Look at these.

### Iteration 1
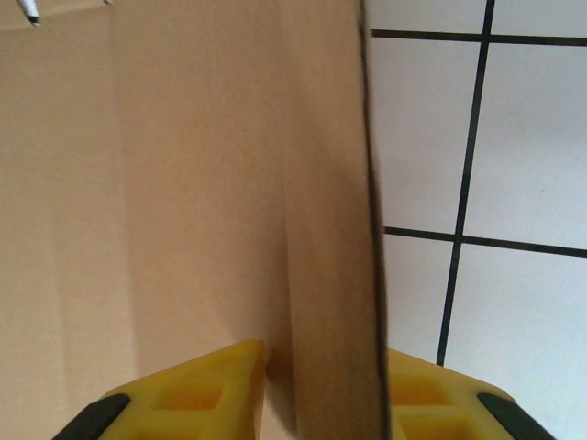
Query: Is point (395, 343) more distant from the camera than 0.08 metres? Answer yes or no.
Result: yes
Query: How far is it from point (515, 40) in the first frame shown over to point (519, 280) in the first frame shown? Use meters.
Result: 0.119 metres

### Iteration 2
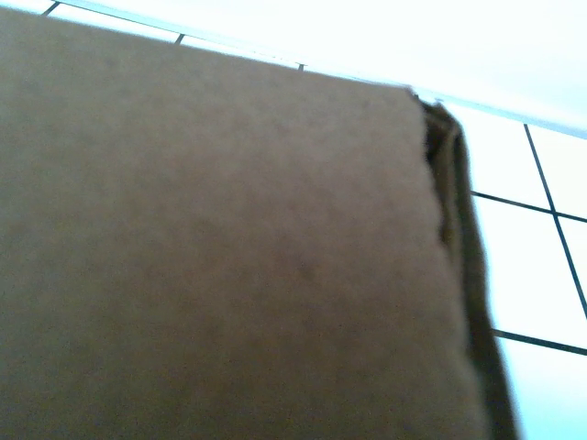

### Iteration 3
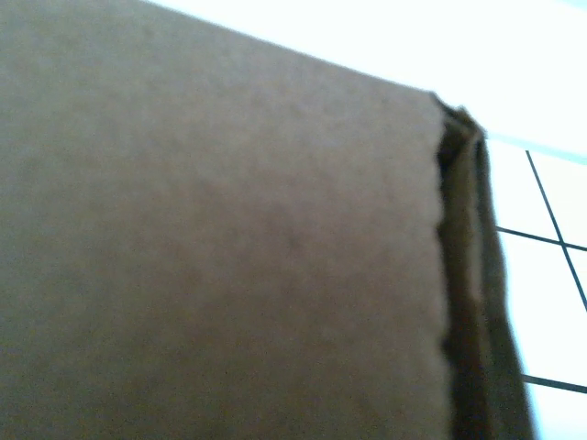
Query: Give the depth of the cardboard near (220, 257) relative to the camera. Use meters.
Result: 0.184 metres

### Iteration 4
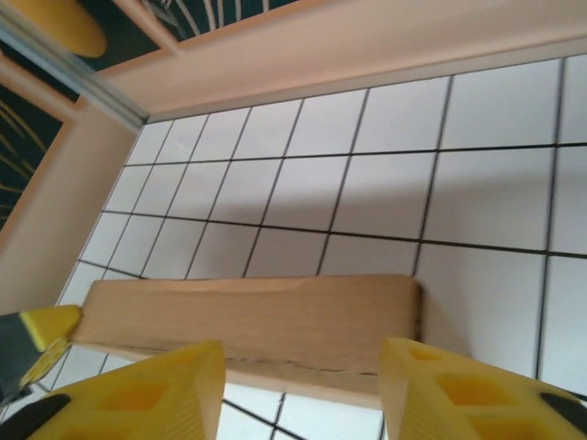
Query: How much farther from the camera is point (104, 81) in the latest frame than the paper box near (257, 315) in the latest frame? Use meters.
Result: 0.506 metres
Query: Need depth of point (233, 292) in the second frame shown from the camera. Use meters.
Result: 0.181 metres
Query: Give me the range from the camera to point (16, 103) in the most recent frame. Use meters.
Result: 0.629 metres
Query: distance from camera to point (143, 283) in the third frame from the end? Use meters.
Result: 0.174 metres
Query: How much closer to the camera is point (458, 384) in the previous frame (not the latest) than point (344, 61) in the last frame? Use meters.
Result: 0.308 metres
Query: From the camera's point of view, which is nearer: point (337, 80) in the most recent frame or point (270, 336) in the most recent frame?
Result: point (270, 336) in the most recent frame
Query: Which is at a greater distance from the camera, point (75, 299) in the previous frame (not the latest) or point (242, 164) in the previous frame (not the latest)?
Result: point (242, 164) in the previous frame (not the latest)
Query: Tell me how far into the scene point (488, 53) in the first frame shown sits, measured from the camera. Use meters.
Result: 0.177 metres
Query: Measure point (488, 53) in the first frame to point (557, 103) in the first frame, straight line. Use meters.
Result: 0.041 metres
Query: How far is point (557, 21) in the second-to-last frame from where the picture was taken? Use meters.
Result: 0.267 metres
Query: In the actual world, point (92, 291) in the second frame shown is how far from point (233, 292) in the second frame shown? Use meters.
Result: 0.065 metres
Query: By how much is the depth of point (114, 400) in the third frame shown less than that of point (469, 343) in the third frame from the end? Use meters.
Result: 0.051 metres
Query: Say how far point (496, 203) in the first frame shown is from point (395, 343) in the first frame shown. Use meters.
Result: 0.088 metres
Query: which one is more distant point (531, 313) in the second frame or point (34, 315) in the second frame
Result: point (531, 313) in the second frame
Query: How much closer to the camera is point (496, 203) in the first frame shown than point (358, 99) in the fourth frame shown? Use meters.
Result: 0.278 metres
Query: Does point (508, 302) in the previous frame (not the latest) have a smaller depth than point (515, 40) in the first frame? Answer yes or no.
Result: no
